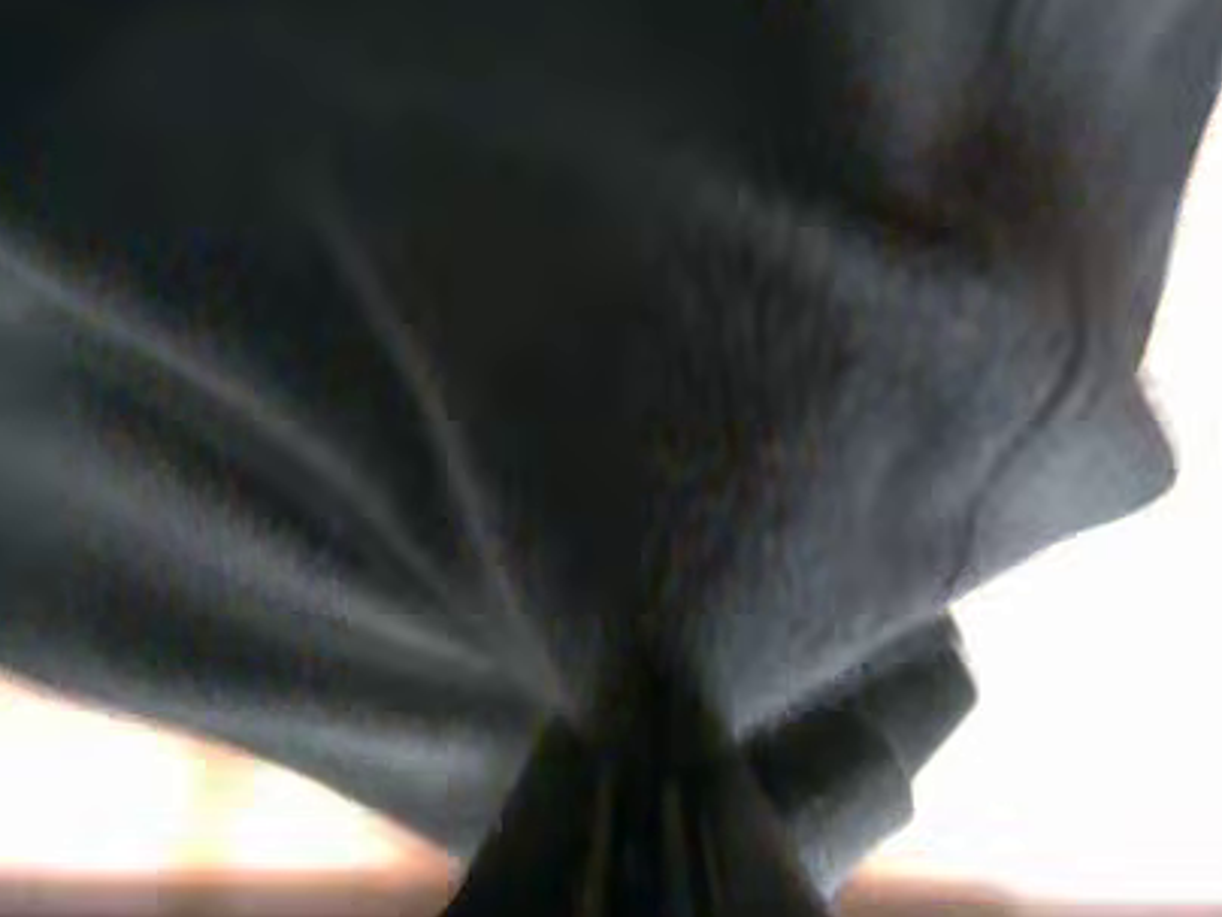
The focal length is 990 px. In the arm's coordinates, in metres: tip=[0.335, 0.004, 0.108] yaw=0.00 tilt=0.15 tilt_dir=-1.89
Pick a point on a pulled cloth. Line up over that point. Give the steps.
Pulled cloth: at (491, 295)
Spot straight below the gripper: (663, 263)
Gap right in the picture ≈ -0.033 m
Gap up in the picture ≈ -0.008 m
Picture right, in the arm's axes = (cos(yaw), sin(yaw)) = (cos(0.00), sin(0.00)) = (1.000, 0.000)
Picture up, in the arm's axes = (-sin(yaw), cos(yaw)) = (0.000, 1.000)
Move = gap right * picture right + gap up * picture up = -0.033 * (1.000, 0.000) + (-0.008) * (0.000, 1.000) = (-0.033, -0.008) m
Goal = tip + move = (0.335, 0.004) + (-0.033, -0.008) = (0.302, -0.004) m
Length of the move = sqrt((-0.033)^2 + (-0.008)^2) = 0.034 m
Lined up to begin with (within 0.02 m)? 0.034 >= 0.02, so no
